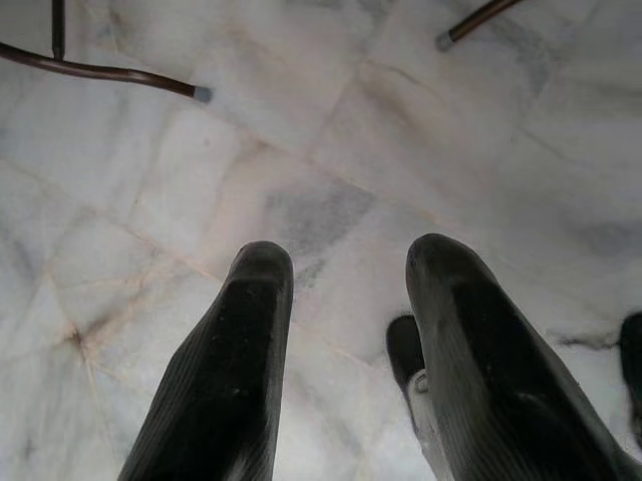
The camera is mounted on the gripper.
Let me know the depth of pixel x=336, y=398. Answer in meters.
Close to 0.64 m.
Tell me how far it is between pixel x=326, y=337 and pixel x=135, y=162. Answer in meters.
About 0.48 m.
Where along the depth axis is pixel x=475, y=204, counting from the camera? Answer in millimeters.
Approximately 638 mm.
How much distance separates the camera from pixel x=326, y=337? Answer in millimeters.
It's 655 mm away.
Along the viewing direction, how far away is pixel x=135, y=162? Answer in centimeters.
Depth: 76 cm.
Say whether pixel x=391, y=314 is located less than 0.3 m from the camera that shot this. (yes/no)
No.
